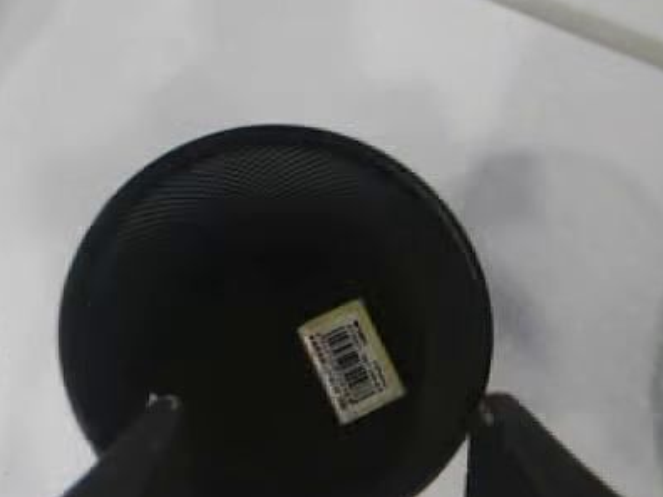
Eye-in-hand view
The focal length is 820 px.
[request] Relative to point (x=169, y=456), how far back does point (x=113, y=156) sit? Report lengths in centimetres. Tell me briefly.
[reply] by 17.0 centimetres
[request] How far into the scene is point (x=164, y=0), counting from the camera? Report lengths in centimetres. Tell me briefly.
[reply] Looks like 28.2 centimetres.
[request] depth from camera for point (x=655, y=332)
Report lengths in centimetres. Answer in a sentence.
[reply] The camera is 25.9 centimetres from point (x=655, y=332).
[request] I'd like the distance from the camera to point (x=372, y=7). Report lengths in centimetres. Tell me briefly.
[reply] Approximately 28.1 centimetres.
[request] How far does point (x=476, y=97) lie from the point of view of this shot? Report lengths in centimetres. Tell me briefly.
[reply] 27.5 centimetres or so.
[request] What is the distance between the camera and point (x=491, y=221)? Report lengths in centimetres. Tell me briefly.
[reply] Depth: 26.6 centimetres.
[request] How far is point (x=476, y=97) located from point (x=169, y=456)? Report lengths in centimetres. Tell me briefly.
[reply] Estimated: 20.2 centimetres.
